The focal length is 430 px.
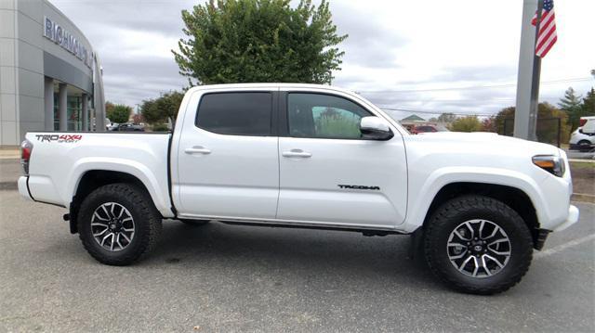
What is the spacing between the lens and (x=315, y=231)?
6.28 meters

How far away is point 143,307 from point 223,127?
6.11 feet

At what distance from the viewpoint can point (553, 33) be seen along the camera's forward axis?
9078 mm

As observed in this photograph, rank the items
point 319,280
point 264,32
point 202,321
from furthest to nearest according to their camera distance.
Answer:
point 264,32 > point 319,280 > point 202,321

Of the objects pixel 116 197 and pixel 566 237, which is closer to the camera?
pixel 116 197

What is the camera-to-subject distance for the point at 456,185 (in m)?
4.08

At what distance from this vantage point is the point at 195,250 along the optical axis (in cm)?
517

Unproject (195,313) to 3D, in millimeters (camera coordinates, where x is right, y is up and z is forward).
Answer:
(-819, -1181, 3471)

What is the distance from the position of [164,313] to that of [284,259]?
68.1 inches

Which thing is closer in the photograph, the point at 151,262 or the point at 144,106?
the point at 151,262

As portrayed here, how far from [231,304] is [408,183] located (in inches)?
74.5

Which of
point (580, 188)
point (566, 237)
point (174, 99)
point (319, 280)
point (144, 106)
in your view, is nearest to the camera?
point (319, 280)

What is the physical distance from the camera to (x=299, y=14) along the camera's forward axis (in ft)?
39.4

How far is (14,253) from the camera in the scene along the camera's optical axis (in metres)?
4.91

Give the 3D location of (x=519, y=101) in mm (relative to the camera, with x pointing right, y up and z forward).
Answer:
(5355, 1572, 10422)

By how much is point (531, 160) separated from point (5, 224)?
6841 millimetres

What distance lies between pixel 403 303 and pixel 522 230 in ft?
4.02

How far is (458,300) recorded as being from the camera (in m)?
3.80

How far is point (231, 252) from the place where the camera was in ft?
16.8

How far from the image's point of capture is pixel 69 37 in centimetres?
2719

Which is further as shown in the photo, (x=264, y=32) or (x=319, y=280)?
(x=264, y=32)

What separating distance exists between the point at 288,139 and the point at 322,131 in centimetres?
34

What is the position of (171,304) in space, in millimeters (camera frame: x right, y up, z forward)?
(-1058, -1163, 3623)
